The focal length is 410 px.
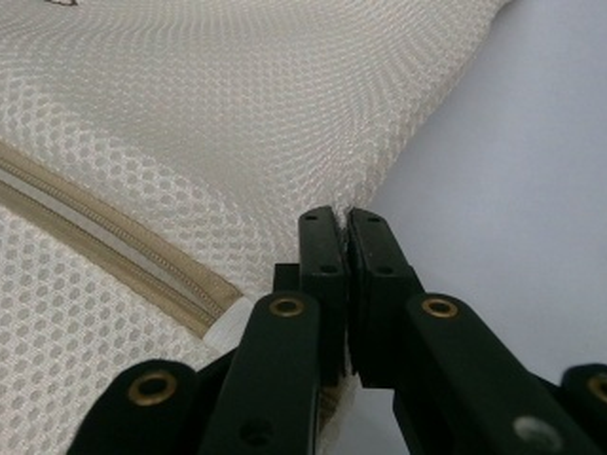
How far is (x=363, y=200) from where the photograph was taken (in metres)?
0.126

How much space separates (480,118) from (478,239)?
59 millimetres

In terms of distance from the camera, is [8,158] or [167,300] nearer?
[167,300]

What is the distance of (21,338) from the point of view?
10.7 cm

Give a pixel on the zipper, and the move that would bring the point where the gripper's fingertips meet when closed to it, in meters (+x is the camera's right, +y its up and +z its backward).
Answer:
(93,239), offset (-0.073, 0.003, -0.014)

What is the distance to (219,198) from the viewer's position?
0.126 m

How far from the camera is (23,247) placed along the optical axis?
126 millimetres

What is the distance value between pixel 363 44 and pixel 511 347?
0.136 metres

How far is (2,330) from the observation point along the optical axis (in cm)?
10.9

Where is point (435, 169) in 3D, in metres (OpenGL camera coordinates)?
(0.053, 0.023, -0.166)

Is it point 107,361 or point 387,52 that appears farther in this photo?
point 387,52

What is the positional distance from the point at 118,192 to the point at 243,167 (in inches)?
1.70

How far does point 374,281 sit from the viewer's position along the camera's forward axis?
76 millimetres

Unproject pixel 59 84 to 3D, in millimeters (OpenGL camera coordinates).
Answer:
(-95, 56, -160)

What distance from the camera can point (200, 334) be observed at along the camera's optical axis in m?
0.106

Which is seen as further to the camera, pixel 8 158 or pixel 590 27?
pixel 590 27

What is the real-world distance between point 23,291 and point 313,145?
0.346 feet

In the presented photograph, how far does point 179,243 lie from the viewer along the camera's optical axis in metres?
0.119
